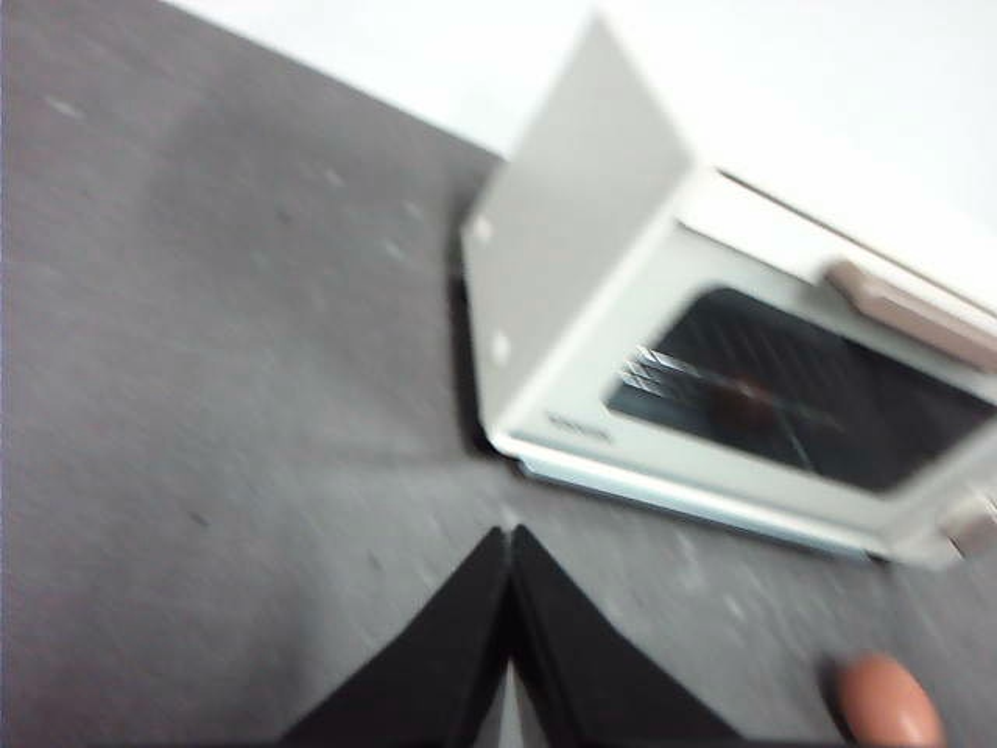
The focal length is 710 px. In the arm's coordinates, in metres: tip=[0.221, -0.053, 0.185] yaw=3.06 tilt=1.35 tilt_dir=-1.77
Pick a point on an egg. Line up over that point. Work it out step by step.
Egg: at (888, 706)
Where the gripper would land: below the picture
Gap right in the picture: about 0.297 m
Gap up in the picture: about 0.122 m
Picture right, in the arm's axes = (cos(yaw), sin(yaw)) = (cos(3.06), sin(3.06)) = (-0.997, 0.082)
Picture up, in the arm's axes = (-sin(yaw), cos(yaw)) = (-0.082, -0.997)
Move = gap right * picture right + gap up * picture up = 0.297 * (-0.997, 0.082) + 0.122 * (-0.082, -0.997) = (-0.306, -0.097) m
Goal = tip + move = (0.221, -0.053) + (-0.306, -0.097) = (-0.085, -0.150) m
Distance to move = sqrt((-0.306)^2 + (-0.097)^2) = 0.321 m
Lined up before the move (within 0.02 m)? 0.321 >= 0.02, so no
